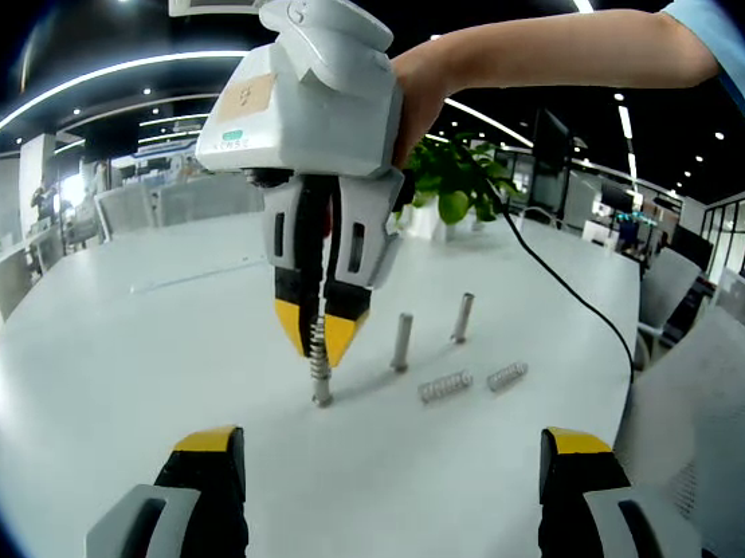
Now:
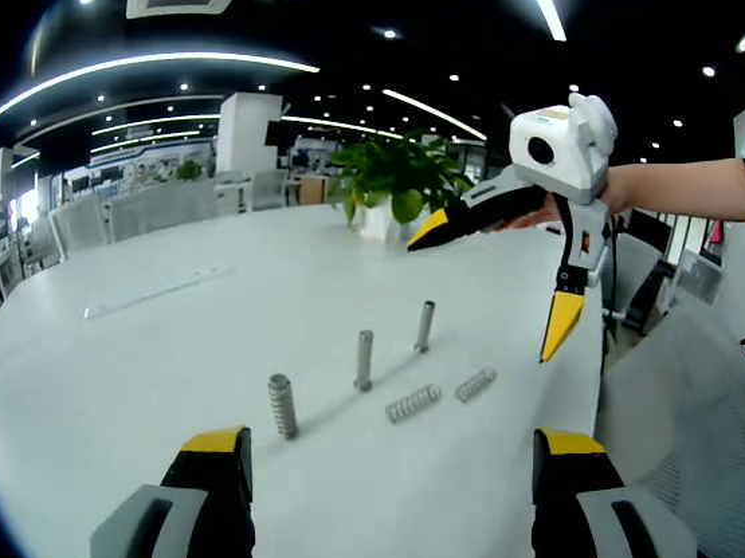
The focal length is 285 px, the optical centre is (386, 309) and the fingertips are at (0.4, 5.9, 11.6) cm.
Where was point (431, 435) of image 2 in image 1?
[460, 419]
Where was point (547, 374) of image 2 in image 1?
[575, 374]
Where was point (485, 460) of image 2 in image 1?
[508, 447]
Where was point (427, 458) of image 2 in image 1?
[453, 438]
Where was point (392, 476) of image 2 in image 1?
[417, 451]
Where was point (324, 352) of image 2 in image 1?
[364, 332]
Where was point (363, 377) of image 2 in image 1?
[399, 358]
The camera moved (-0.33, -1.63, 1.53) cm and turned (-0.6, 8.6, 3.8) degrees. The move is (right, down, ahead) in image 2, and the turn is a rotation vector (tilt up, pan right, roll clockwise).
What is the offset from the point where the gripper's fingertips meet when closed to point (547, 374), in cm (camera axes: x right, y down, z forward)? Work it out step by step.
Same point in image 1: (575, 374)
Lens distortion: too large to triangulate
Depth by eye ≈ 28.6 cm
Right of the camera ≈ 18.6 cm
Down from the camera ≈ 7.5 cm
From the fingertips = (right, down, depth) - fingertips = (18.6, 7.5, 28.6) - (0.4, 5.9, 11.6) = (18.2, 1.6, 17.0) cm
If I closed now, would that point be between the fingertips? no
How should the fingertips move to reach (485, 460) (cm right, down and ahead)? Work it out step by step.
Same point in image 1: (508, 447)
Lens distortion: too large to triangulate
Depth by eye ≈ 18.6 cm
Right of the camera ≈ 7.5 cm
Down from the camera ≈ 11.5 cm
From the fingertips = (right, down, depth) - fingertips = (7.5, 11.5, 18.6) - (0.4, 5.9, 11.6) = (7.1, 5.6, 7.0) cm
If I closed now, would that point be between the fingertips? no
